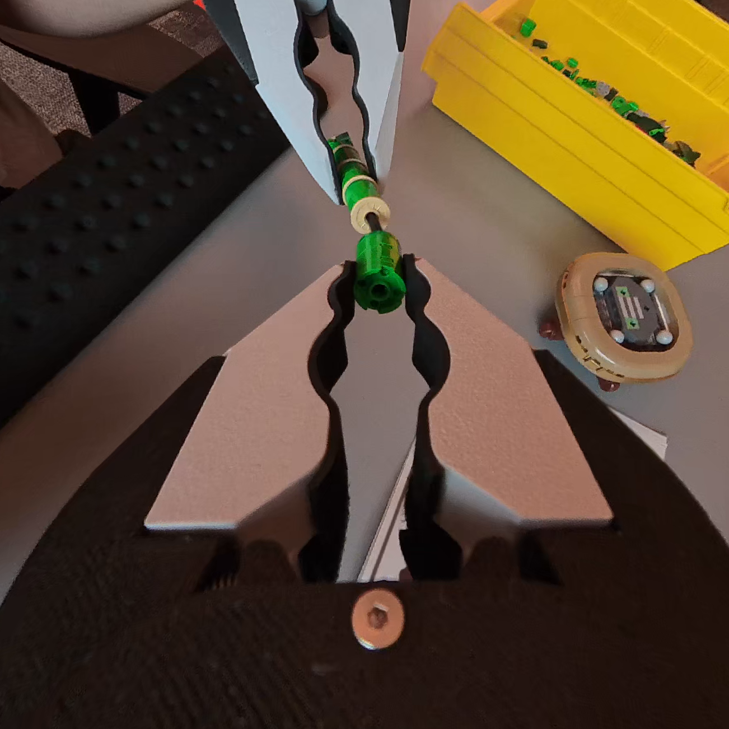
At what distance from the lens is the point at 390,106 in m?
0.20

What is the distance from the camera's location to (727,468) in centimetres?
34.5

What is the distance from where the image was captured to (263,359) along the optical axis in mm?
96

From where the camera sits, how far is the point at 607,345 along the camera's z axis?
0.29m

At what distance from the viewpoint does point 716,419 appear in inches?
14.05

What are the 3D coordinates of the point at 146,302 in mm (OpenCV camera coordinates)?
(-143, -44, 303)

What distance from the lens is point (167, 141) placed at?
0.32 m

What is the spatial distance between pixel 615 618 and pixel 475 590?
15mm

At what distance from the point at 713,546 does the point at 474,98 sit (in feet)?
1.31

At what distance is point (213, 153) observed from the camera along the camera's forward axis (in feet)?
1.05

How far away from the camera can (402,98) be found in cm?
39.7

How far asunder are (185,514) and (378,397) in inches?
9.67

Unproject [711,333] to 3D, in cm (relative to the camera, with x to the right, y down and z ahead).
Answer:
(30.6, -3.0, 38.1)

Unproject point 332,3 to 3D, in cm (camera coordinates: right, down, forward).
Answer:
(-1.4, -15.7, 17.6)

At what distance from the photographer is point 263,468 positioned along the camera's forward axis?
0.247 feet
